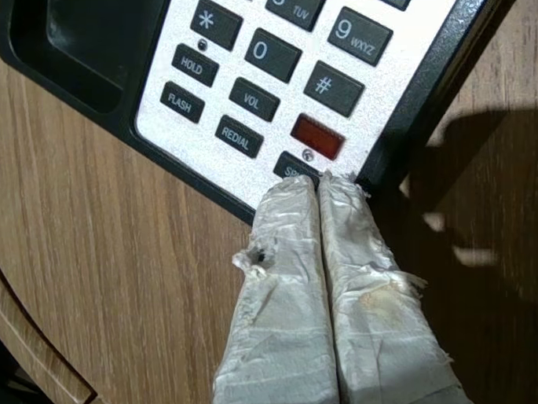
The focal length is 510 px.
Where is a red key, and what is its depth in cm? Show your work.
Pixel: (316, 135)
Opposite edges: (294, 124), (340, 150)
Size in pixels = √((340 - 294)² + (150 - 124)²) = 53 px
Physical size ≈ 1.5 cm
Distance from the camera = focal length · physical size / size in pixels = 510 · 1.5 / 53 = 14.4 cm
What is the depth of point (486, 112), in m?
0.156
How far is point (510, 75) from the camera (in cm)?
15.1
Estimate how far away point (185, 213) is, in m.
0.204
